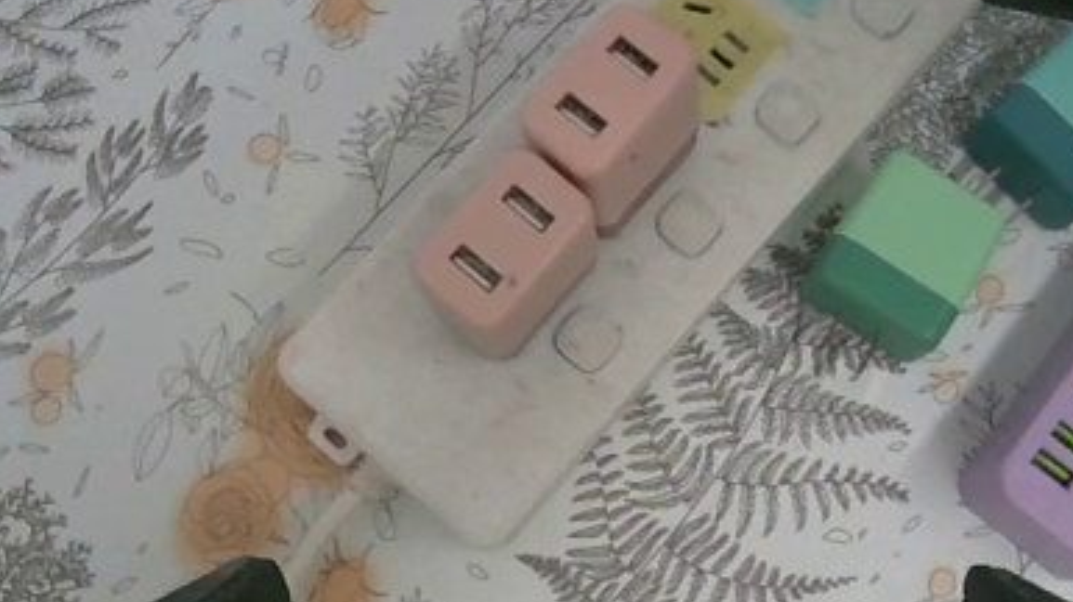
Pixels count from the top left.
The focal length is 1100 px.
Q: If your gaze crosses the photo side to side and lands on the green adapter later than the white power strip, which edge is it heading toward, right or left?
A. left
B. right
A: B. right
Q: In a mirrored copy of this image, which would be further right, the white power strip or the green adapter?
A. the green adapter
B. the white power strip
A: B. the white power strip
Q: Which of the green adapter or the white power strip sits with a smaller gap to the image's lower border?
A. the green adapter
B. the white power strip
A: B. the white power strip
